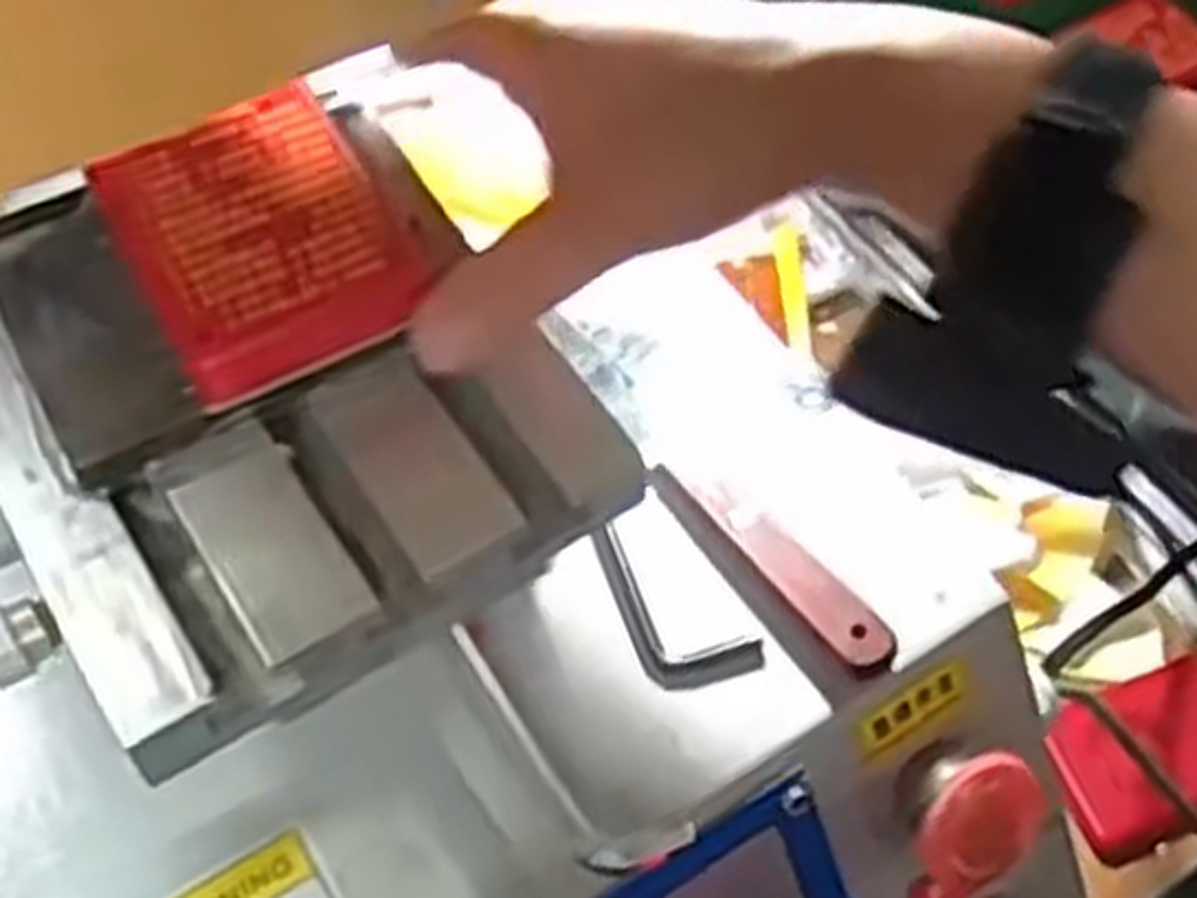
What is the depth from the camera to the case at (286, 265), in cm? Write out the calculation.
Opposite edges: (142, 297), (413, 178)
Physical span parallel to the image plane ≈ 6.7 cm
Apparent span = √((413 - 142)² + (297 - 178)²) = 296 px
Focal length ≈ 1630 px
Depth = focal length × physical span / apparent span = 1630 × 6.7 / 296 = 36.9 cm
